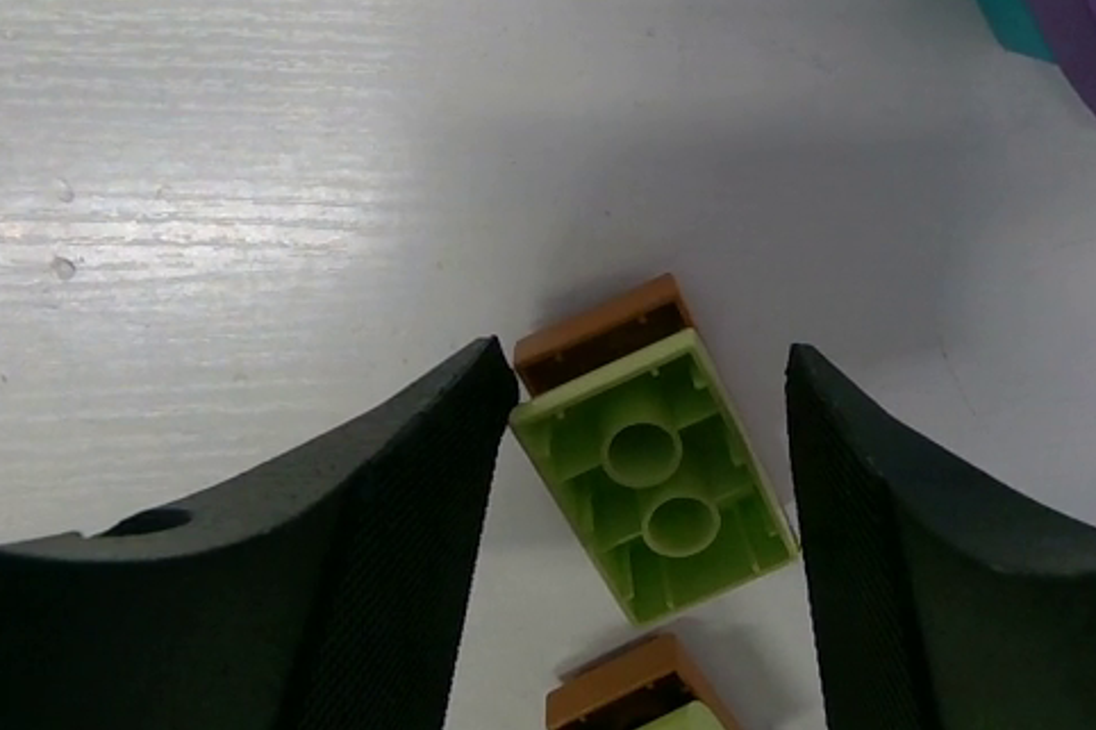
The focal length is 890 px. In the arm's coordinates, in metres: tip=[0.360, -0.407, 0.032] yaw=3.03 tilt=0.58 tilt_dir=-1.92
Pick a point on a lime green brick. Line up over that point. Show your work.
Lime green brick: at (637, 446)
Where the gripper would land: (641, 354)
Offset right in the image ~ -0.002 m
Offset up in the image ~ -0.007 m
Image right, in the arm's axes = (cos(yaw), sin(yaw)) = (cos(3.03), sin(3.03)) = (-0.994, 0.111)
Image up, in the arm's axes = (-sin(yaw), cos(yaw)) = (-0.111, -0.994)
Move = offset right * image right + offset up * image up = -0.002 * (-0.994, 0.111) + (-0.007) * (-0.111, -0.994) = (0.003, 0.007) m
New position = tip + move = (0.360, -0.407) + (0.003, 0.007) = (0.363, -0.400) m
Distance to move = sqrt(0.003**2 + 0.007**2) = 0.008 m
Lined up to begin with (within 0.02 m)? 0.008 < 0.02, so yes
